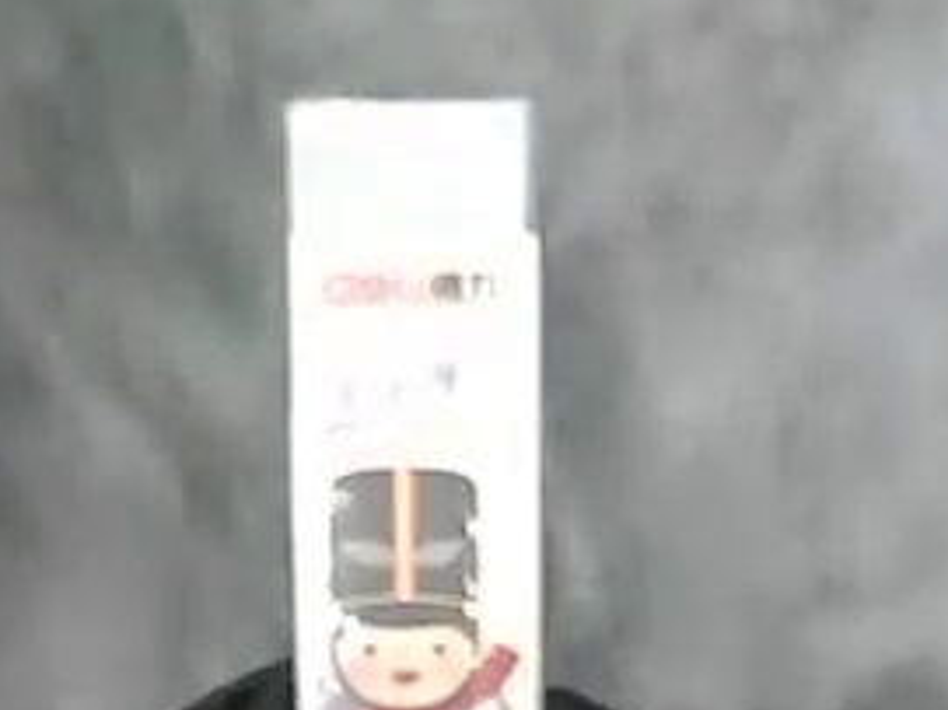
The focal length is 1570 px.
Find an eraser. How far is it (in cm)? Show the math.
Position in the image: (411, 442)
Endpoints: (293, 553), (541, 551)
Span in pixels = √((541 - 293)² + (553 - 551)²) = 248 px
Real span ≈ 1.8 cm
Depth = focal length × real span / span in pixels = 1570 × 1.8 / 248 = 11.4 cm
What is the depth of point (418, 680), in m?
0.116
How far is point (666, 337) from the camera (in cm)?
12.2
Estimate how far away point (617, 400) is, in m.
0.123
